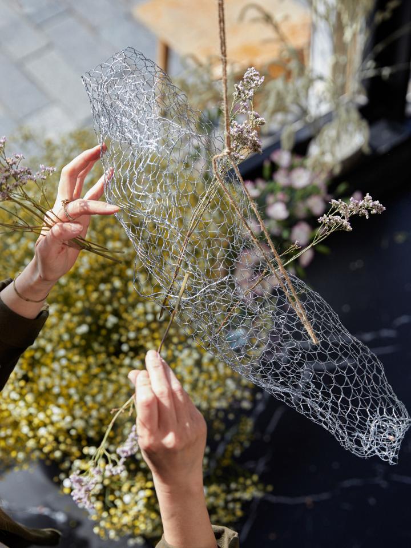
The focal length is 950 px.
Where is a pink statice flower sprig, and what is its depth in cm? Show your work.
Location: (103, 463)
Edge pixels: (76, 503), (133, 396)
Apparent size = sqrt((133 - 76)^2 + (503 - 396)^2) = 121 px
Real size ≈ 17.1 cm
Depth = focal length * real size / apparent size = 950 * 17.1 / 121 = 134.3 cm
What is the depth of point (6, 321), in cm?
130.7
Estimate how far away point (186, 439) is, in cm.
107.6
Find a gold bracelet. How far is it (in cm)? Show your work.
Location: (25, 297)
Edge pixels: (13, 283), (41, 302)
Apparent size = sqrt((41 - 13)^2 + (302 - 283)^2) = 34 px
Real size ≈ 4.7 cm
Depth = focal length * real size / apparent size = 950 * 4.7 / 34 = 131.3 cm
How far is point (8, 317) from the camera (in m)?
1.305
